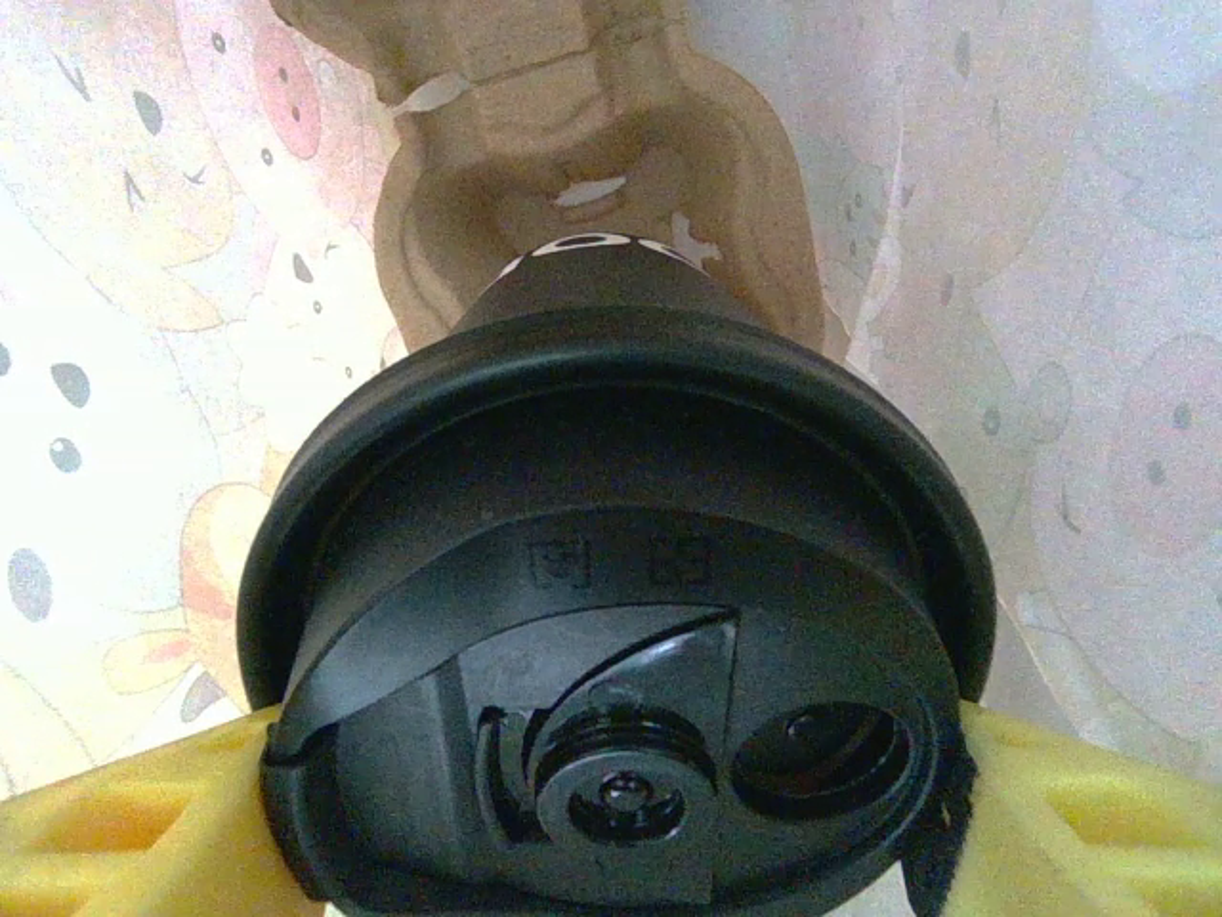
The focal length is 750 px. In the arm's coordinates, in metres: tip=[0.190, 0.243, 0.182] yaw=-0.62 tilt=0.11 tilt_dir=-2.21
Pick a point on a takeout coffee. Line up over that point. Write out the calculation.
Takeout coffee: pixel (613, 633)
Where the gripper would land: (614, 744)
Error right in the picture ≈ 0.000 m
Error up in the picture ≈ 0.032 m
Picture right, in the arm's axes = (cos(yaw), sin(yaw)) = (cos(-0.62), sin(-0.62)) = (0.814, -0.581)
Picture up, in the arm's axes = (-sin(yaw), cos(yaw)) = (0.581, 0.814)
Move = error right × picture right + error up × picture up = 0.000 × (0.814, -0.581) + 0.032 × (0.581, 0.814) = (0.019, 0.026) m
Target = tip + move = (0.190, 0.243) + (0.019, 0.026) = (0.209, 0.269) m
Length of the move = √(0.019² + 0.026²) = 0.032 m
Lined up before the move (within 0.02 m)? 0.032 ≥ 0.02, so no
